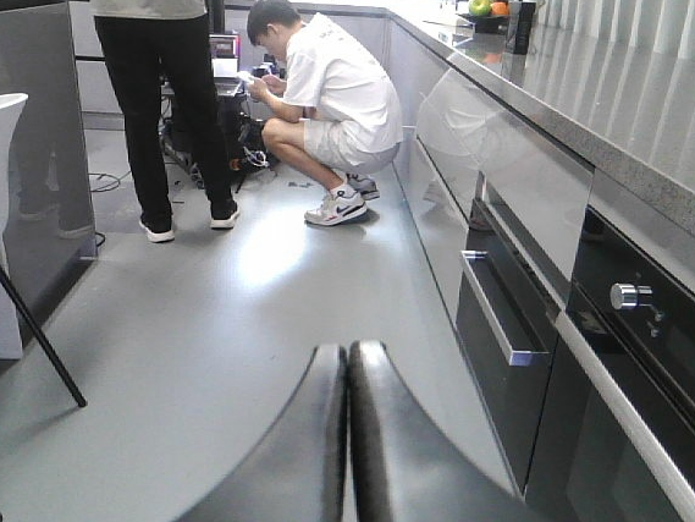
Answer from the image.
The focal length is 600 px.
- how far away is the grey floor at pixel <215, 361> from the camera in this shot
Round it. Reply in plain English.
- 1.7 meters, roughly.
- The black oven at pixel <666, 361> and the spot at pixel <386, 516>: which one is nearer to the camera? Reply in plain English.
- The spot at pixel <386, 516> is closest.
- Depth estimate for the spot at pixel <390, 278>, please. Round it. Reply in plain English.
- 2.2 meters from the camera.
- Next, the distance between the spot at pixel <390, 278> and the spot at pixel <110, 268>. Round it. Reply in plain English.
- My estimate is 1.0 meters.
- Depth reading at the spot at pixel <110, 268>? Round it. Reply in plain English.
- About 2.2 meters from the camera.
